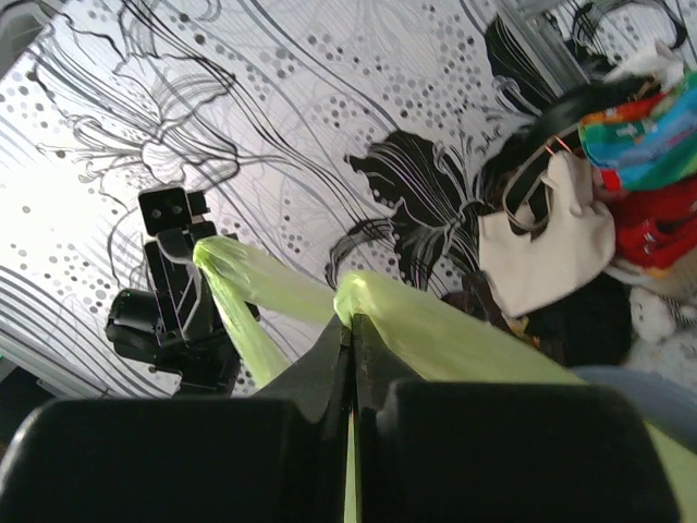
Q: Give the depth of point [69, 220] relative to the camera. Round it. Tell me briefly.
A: Roughly 28 in.
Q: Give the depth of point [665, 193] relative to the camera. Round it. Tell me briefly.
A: Roughly 23 in.
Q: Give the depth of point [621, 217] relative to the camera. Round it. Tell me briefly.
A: Roughly 24 in.
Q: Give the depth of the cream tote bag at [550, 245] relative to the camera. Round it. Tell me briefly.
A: Roughly 28 in.
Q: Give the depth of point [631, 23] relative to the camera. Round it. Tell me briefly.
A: Roughly 25 in.
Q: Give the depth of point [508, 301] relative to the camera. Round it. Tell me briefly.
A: Roughly 31 in.
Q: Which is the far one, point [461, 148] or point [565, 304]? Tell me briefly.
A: Point [461, 148] is further away.
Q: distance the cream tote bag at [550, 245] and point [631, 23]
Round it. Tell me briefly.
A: My estimate is 14 in.
